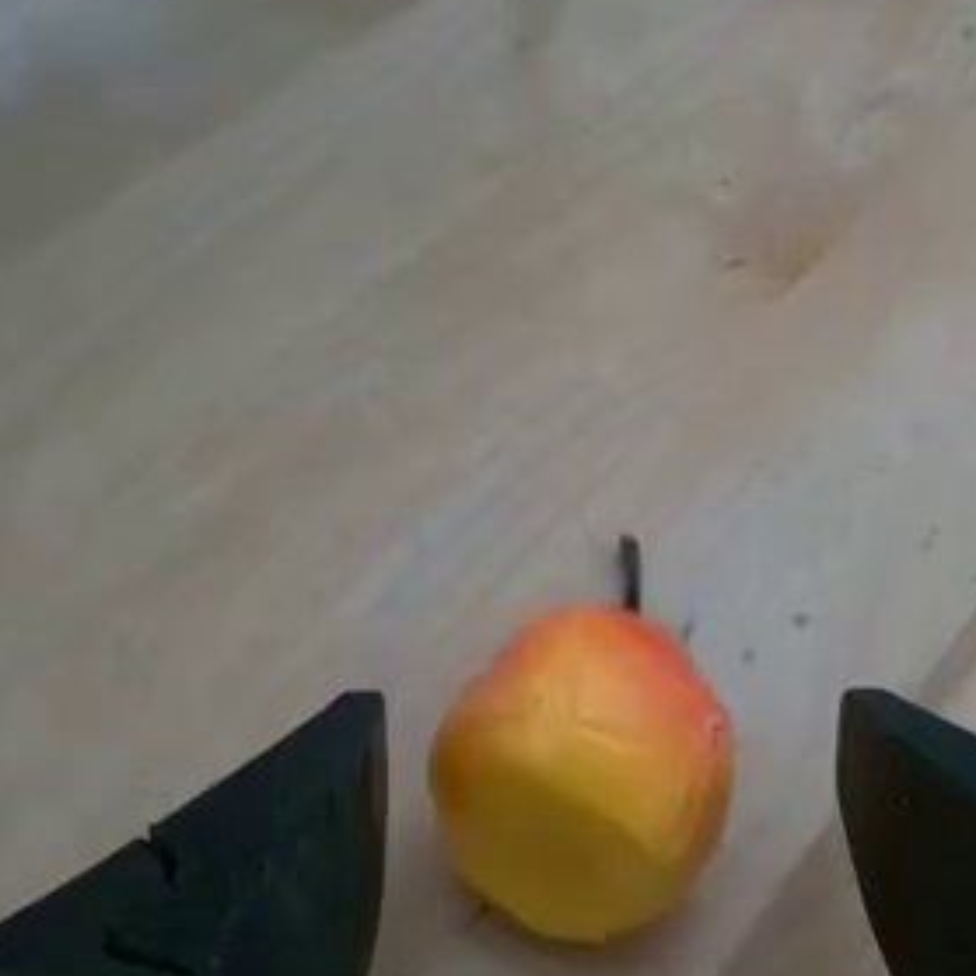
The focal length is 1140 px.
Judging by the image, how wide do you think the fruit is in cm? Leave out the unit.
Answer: 3.0
